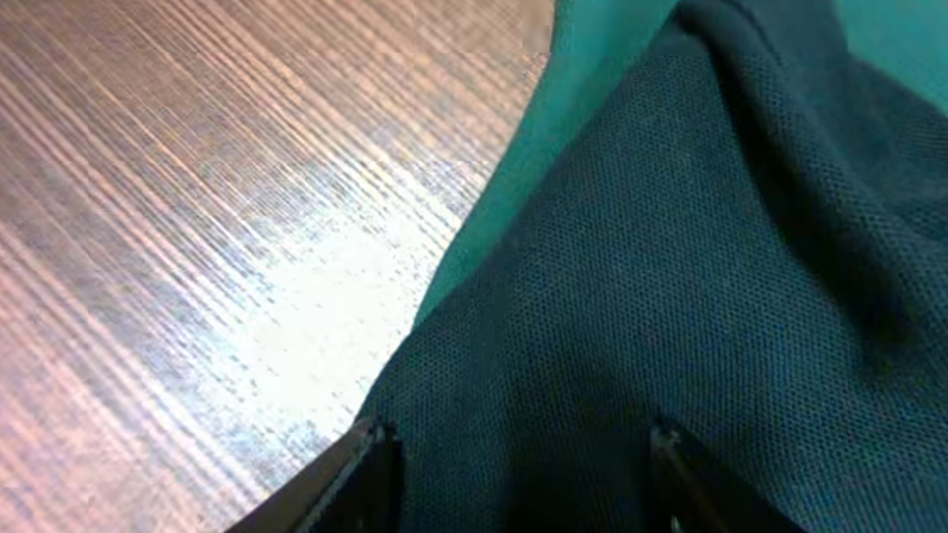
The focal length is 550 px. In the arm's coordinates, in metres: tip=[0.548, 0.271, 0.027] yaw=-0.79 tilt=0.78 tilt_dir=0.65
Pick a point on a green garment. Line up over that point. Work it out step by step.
Green garment: pixel (607, 80)
Spot straight below the gripper: (509, 443)
Offset right in the image ≈ 0.026 m
Offset up in the image ≈ 0.093 m
Image right, in the arm's axes = (cos(yaw), sin(yaw)) = (cos(-0.79), sin(-0.79)) = (0.704, -0.710)
Image up, in the arm's axes = (-sin(yaw), cos(yaw)) = (0.710, 0.704)
Move = offset right × image right + offset up × image up = 0.026 × (0.704, -0.710) + 0.093 × (0.710, 0.704) = (0.084, 0.047) m
Goal = tip + move = (0.548, 0.271) + (0.084, 0.047) = (0.632, 0.318) m
Length of the move = √(0.084² + 0.047²) = 0.096 m
Lined up to begin with (within 0.02 m)? 0.096 ≥ 0.02, so no
